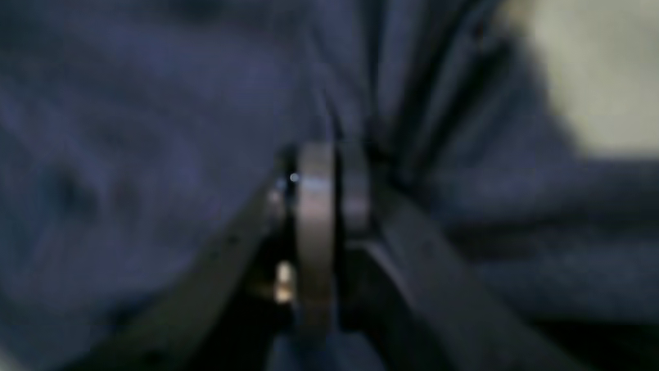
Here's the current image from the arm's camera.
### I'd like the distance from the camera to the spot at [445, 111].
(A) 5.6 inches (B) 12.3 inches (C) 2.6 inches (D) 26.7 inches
(A)

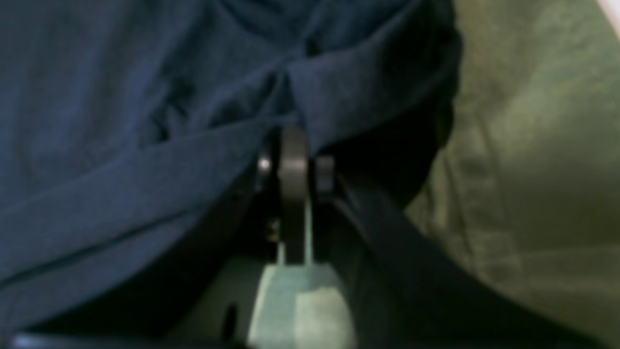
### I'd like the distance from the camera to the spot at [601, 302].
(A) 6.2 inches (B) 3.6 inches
(B)

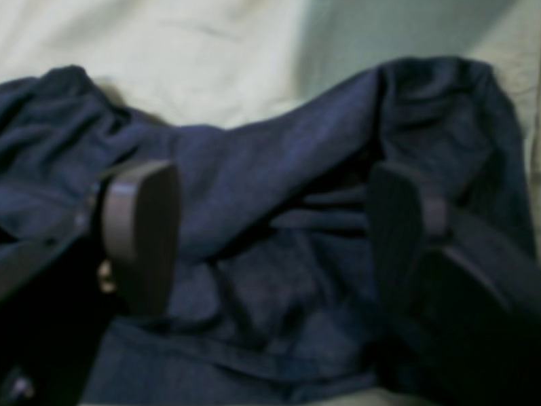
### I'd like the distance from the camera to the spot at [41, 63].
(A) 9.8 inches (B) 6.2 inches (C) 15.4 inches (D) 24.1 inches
(A)

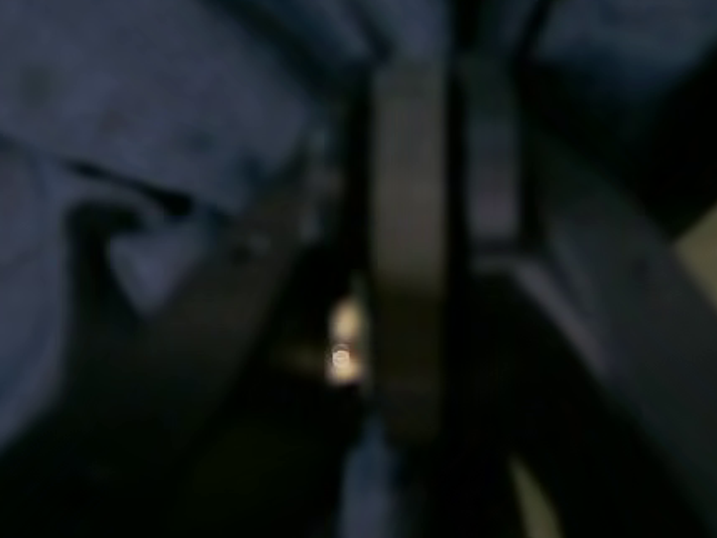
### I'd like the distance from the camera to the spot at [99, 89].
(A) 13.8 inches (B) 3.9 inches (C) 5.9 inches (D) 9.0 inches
(C)

